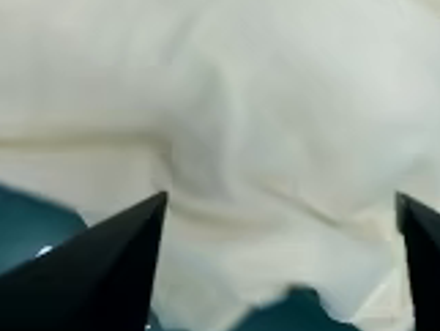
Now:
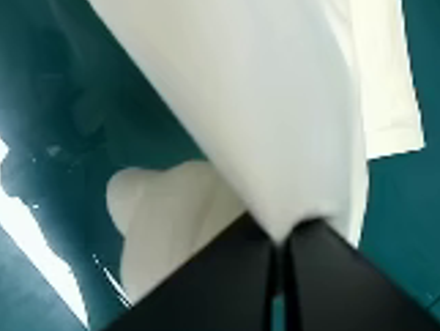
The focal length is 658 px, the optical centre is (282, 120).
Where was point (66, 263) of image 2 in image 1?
out of view
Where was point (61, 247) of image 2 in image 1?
out of view
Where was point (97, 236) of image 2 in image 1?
out of view
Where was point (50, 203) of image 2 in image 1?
out of view
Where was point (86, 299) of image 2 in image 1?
out of view
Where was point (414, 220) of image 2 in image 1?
out of view
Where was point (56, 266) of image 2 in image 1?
out of view
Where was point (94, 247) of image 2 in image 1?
out of view
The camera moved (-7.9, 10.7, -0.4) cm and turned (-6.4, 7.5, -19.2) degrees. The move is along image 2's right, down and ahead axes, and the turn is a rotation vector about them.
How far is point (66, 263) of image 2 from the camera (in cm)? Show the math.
In image 1: out of view, so can't triangulate
Estimated depth ≈ 39.8 cm
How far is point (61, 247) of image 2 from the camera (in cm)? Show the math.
In image 1: out of view, so can't triangulate
Estimated depth ≈ 39.6 cm
